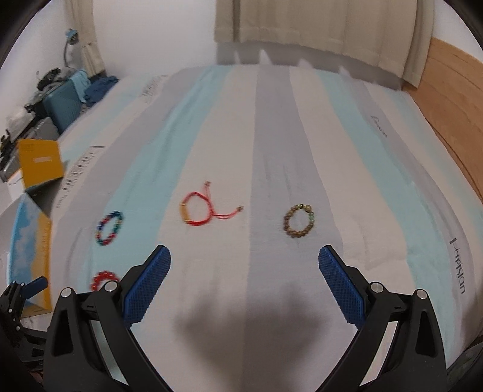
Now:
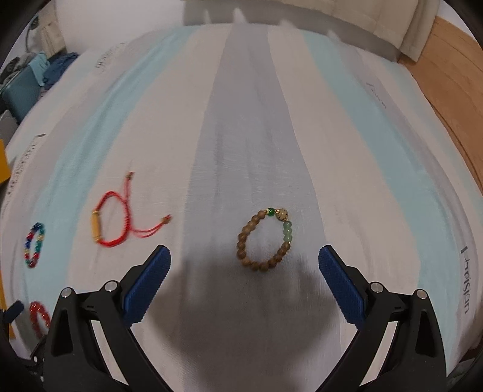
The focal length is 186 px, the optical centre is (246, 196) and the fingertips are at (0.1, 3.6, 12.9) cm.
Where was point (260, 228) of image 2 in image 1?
[295, 215]
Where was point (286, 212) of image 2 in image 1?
[310, 207]
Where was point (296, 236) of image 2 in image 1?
[317, 221]
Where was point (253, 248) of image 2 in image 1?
[293, 224]
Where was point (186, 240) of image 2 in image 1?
[252, 221]
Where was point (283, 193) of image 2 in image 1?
[308, 197]
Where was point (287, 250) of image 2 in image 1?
[312, 227]
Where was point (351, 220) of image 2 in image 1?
[352, 216]
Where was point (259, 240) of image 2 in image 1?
[295, 221]
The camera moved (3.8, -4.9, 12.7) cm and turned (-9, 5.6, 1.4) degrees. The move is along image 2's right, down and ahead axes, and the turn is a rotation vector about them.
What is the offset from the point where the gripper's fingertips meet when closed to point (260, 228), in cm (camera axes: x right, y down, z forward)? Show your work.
In image 1: (295, 215)
Lens distortion: small
With the camera's turn undone = (295, 215) rotated by (9, -5.6, -1.4) degrees = (276, 185)
Parallax in y = 185 - 228 = -43 px
Pixels from centre = 185 - 196 = -11 px
Depth = (focal length * move down - pixels from centre * move ahead) / parallax = (186 * (-4.9) - (-11) * 12.7) / (-43) = (-911.4 - (-139.7)) / (-43) = -771.7 / (-43) = 17.9 cm
Right of the camera = (x - centre x) * depth / focal length = (260 - 246) * 17.9 / 186 = 1.3 cm
Down from the camera = (y - centre y) * depth / focal length = (228 - 196) * 17.9 / 186 = 3.1 cm
Offset = (right, down, depth) - fingertips = (1.3, 3.1, 17.9) - (0.1, 3.6, 12.9) = (1.2, -0.5, 5.0) cm
Would closing now pinch that exact spot? no
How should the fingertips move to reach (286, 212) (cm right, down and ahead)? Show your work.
In image 1: (310, 207)
Lens distortion: small
With the camera's turn undone = (310, 207) rotated by (9, -5.6, -1.4) degrees = (290, 176)
Parallax in y = 176 - 212 = -36 px
Pixels from centre = 176 - 196 = -20 px
Depth = (focal length * move down - pixels from centre * move ahead) / parallax = (186 * (-4.9) - (-20) * 12.7) / (-36) = (-911.4 - (-254)) / (-36) = -657.4 / (-36) = 18.3 cm
Right of the camera = (x - centre x) * depth / focal length = (286 - 246) * 18.3 / 186 = 3.9 cm
Down from the camera = (y - centre y) * depth / focal length = (212 - 196) * 18.3 / 186 = 1.6 cm
Offset = (right, down, depth) - fingertips = (3.9, 1.6, 18.3) - (0.1, 3.6, 12.9) = (3.8, -2.0, 5.4) cm
Would closing now pinch that exact spot? no
